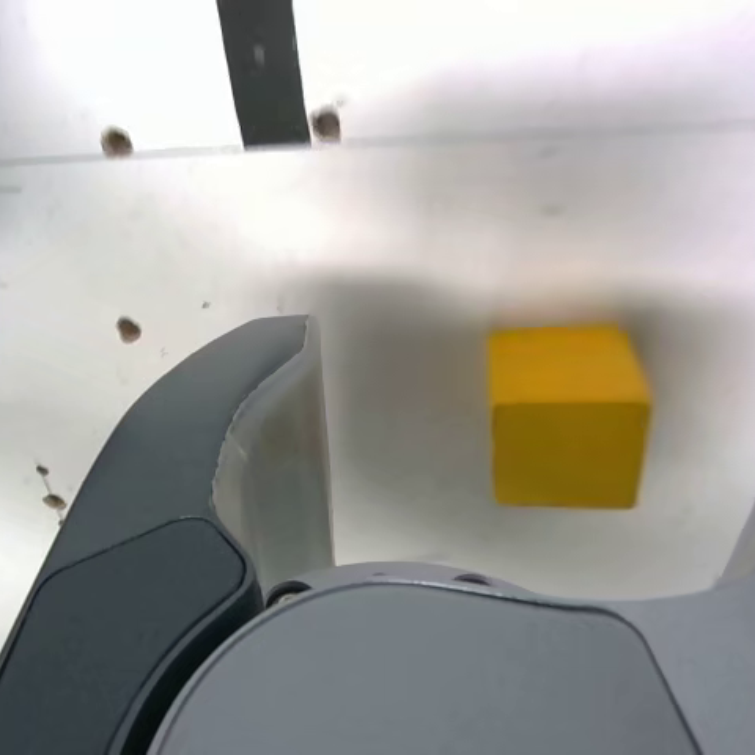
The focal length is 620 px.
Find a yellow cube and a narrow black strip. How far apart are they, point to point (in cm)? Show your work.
Yellow cube: at (568, 414), depth ~ 16.3 cm
Narrow black strip: at (265, 71), depth ~ 16.4 cm
Gap in the image plane ~ 12.3 cm
Depth gap = 16.4 - 16.3 = 0.1 cm
Total distance = sqrt(gap in the image plane**2 + depth gap**2) = sqrt(12.3**2 + 0.1**2) = 12.3 cm
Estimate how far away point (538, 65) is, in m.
0.151
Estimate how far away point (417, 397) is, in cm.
21.7
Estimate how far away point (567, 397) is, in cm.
16.3
